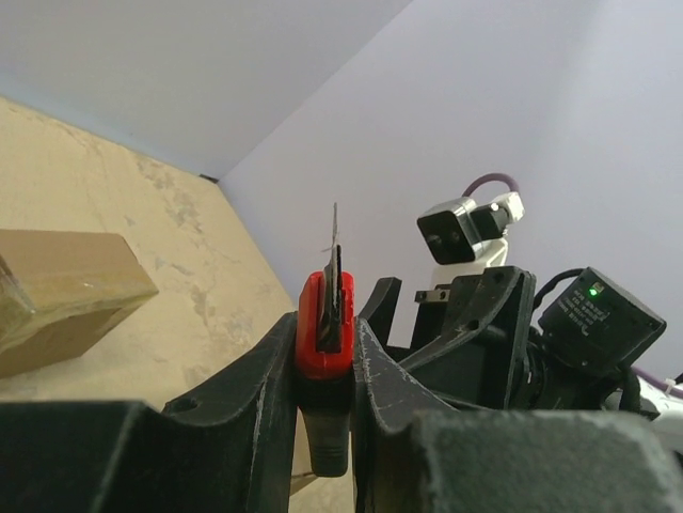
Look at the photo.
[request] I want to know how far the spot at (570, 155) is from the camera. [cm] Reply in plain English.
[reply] The spot at (570, 155) lies at roughly 74.7 cm from the camera.
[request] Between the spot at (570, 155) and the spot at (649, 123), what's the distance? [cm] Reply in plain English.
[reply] The Euclidean distance from the spot at (570, 155) to the spot at (649, 123) measures 13.3 cm.
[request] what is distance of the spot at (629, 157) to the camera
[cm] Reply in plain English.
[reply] The camera is separated from the spot at (629, 157) by 71.8 cm.
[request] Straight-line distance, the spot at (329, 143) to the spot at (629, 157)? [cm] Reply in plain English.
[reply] The straight-line distance between the spot at (329, 143) and the spot at (629, 157) is 56.6 cm.
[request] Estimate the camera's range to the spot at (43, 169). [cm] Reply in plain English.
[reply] The distance from the camera to the spot at (43, 169) comes out to 48.6 cm.
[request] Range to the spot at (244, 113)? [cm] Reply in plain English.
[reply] From where the picture was taken, the spot at (244, 113) is about 84.4 cm away.
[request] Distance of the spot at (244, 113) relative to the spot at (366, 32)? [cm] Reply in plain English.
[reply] The segment joining the spot at (366, 32) and the spot at (244, 113) has a length of 30.9 cm.
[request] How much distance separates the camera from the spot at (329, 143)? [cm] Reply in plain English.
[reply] The spot at (329, 143) has a depth from the camera of 89.9 cm.
